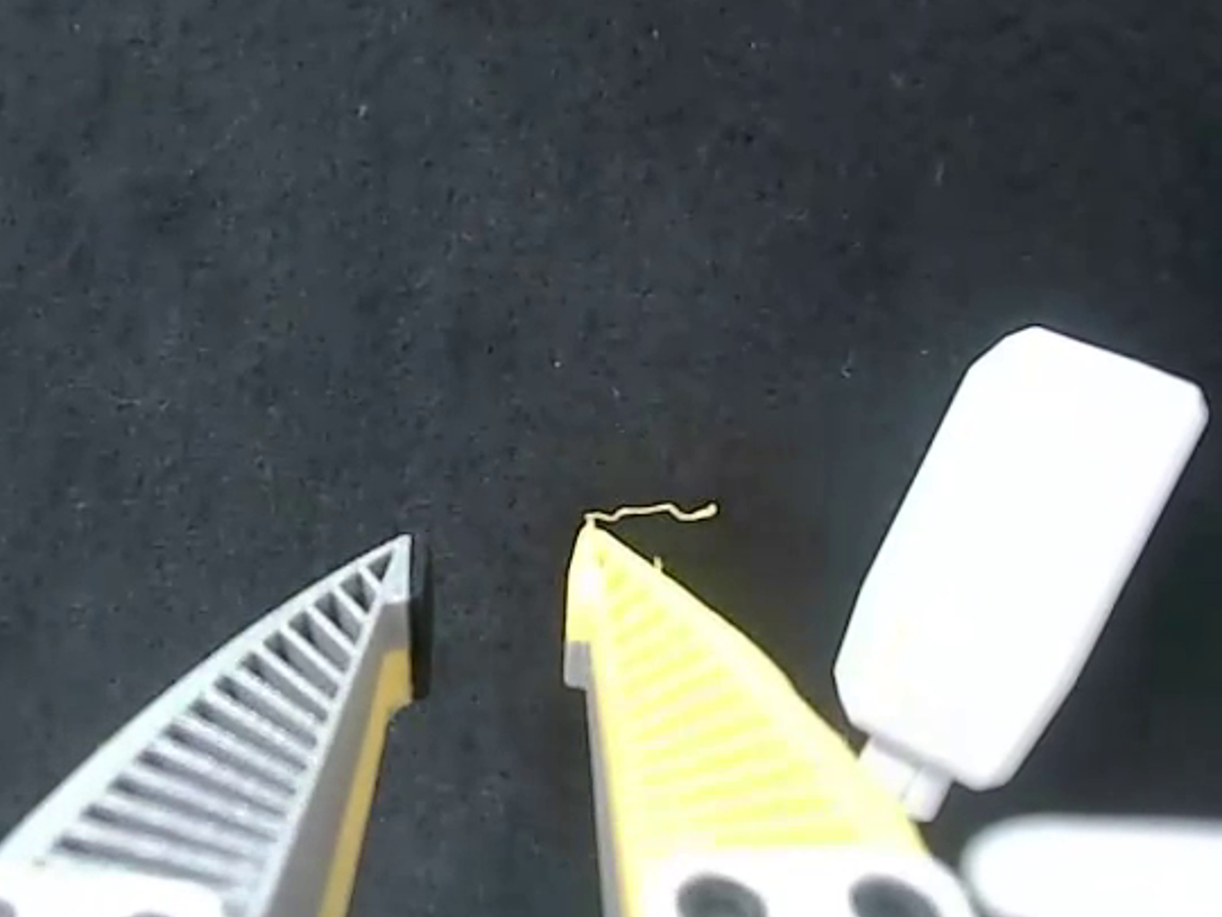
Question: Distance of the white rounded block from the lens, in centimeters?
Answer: 11.3 centimetres

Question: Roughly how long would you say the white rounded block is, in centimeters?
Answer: 5.0 centimetres

